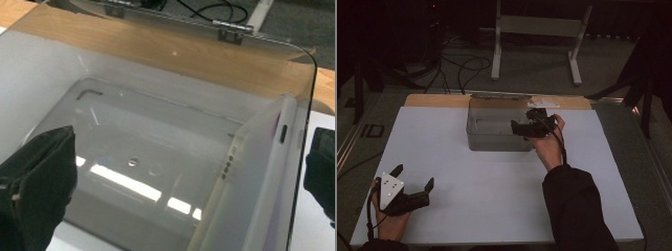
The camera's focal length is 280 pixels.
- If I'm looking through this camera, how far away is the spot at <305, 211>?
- 225 mm
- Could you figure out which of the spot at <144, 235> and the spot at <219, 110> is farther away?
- the spot at <219, 110>
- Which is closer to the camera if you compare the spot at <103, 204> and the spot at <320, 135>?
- the spot at <320, 135>
